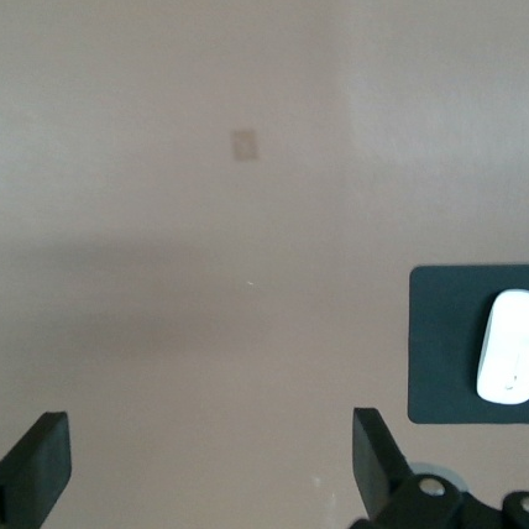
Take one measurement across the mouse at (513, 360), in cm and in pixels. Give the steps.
Real span ≈ 11.3 cm
Endpoints: (504, 403), (528, 291)
Span in pixels = √((528 − 504)² + (403 − 291)²) = 115 px
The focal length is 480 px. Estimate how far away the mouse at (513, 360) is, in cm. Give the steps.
Depth = focal length × real span ÷ span in pixels = 480 × 11.3 ÷ 115 = 47.2 cm
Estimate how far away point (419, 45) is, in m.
0.44
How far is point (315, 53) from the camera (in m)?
0.45
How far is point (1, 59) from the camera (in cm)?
46.1
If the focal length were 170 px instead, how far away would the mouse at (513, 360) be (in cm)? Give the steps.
Depth = focal length × real span ÷ span in pixels = 170 × 11.3 ÷ 115 = 16.7 cm
